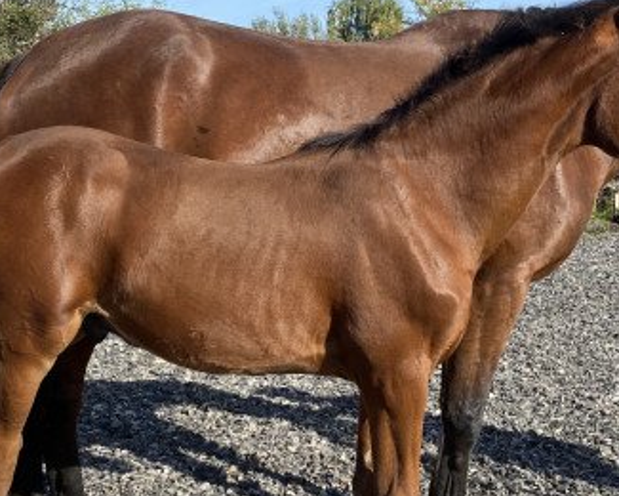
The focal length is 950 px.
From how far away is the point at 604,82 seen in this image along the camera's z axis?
9.68 feet

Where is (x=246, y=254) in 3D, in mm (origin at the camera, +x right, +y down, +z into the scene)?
(-194, 21, 2917)

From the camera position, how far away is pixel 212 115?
13.6 ft

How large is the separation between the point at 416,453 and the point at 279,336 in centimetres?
55

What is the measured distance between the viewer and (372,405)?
2899mm

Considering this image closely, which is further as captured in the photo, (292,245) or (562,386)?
(562,386)

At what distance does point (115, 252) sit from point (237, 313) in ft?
1.42

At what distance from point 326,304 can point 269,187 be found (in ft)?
1.37

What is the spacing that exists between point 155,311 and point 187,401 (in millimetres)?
3566

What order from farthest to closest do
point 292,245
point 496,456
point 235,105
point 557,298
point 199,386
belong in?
point 557,298 → point 199,386 → point 496,456 → point 235,105 → point 292,245

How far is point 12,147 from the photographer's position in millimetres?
3102

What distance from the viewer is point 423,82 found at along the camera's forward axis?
10.3ft

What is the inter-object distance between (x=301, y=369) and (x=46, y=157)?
3.49ft

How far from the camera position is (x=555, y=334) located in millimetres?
8727

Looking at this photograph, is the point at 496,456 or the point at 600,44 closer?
the point at 600,44

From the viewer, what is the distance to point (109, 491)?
469 cm

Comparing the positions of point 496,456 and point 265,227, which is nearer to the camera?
point 265,227

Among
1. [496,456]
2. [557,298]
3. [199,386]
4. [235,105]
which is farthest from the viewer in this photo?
[557,298]

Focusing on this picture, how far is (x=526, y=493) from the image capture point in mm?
4752

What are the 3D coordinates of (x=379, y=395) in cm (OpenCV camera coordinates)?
(21, 45, 286)

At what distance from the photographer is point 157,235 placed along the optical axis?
9.62 feet

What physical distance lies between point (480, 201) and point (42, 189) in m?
1.38

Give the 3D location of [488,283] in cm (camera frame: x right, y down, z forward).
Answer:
(75, 15, 401)
